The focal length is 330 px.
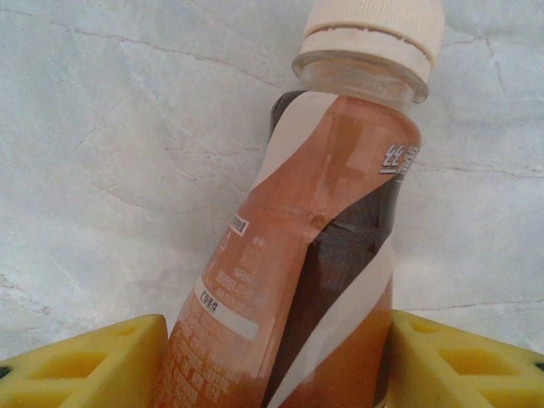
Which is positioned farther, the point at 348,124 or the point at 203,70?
the point at 203,70

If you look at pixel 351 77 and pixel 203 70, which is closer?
pixel 351 77

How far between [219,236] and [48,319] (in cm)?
7.8

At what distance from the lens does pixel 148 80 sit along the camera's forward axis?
4.13 inches

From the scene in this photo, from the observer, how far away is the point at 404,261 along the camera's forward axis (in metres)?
0.11

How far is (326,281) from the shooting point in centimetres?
6.8

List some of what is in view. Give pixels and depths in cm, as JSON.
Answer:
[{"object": "brown bottle", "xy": [314, 255], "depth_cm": 6.8}]

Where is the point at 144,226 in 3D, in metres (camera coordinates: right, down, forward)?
(-0.043, 0.007, 0.116)

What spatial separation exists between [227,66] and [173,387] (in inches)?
3.47

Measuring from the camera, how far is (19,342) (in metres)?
0.13

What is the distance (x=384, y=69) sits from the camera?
0.234 ft

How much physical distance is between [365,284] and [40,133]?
0.11m

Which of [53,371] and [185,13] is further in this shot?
[185,13]

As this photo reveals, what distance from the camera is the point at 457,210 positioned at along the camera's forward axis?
0.347ft

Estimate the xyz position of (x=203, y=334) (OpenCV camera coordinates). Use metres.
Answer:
(-0.014, 0.028, 0.072)

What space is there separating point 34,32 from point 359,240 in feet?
0.38

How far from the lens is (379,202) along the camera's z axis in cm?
7.1

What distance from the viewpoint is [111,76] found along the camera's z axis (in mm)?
106
